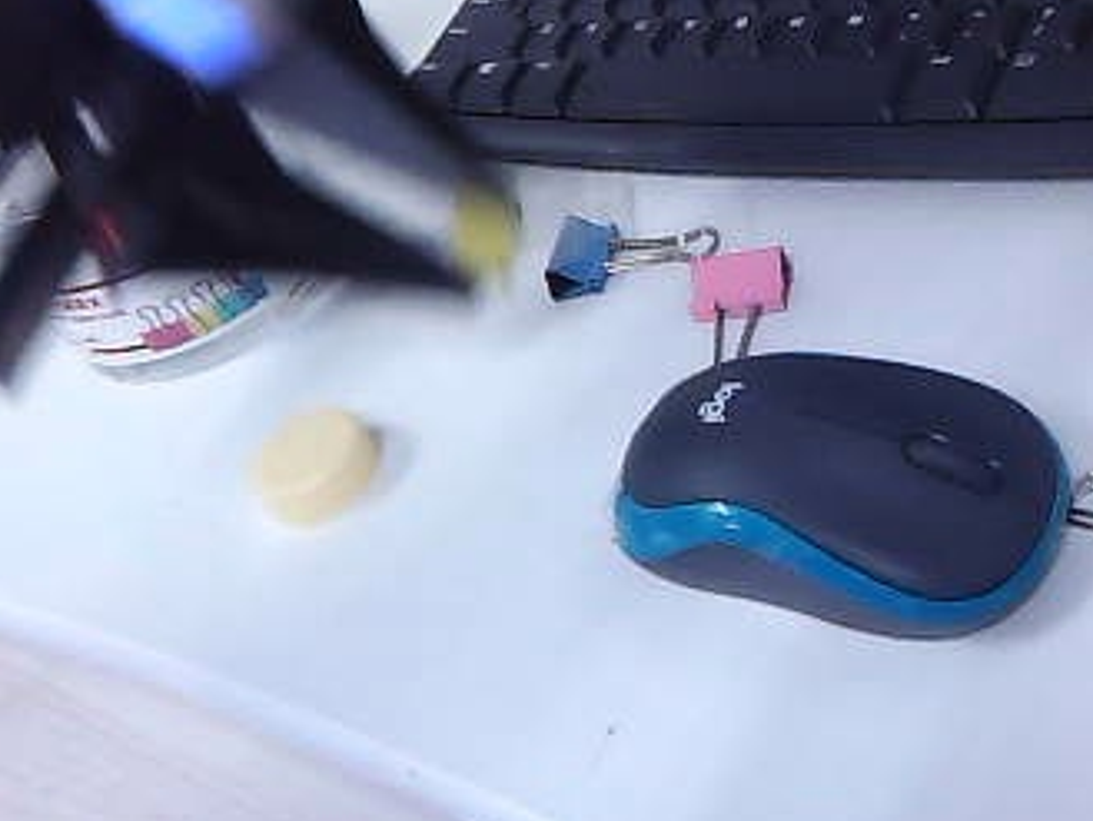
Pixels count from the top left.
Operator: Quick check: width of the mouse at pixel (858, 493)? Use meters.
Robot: About 0.06 meters.
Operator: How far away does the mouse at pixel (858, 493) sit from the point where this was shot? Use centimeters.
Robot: About 30 centimeters.
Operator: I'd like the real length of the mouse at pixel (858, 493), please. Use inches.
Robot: About 4 inches.
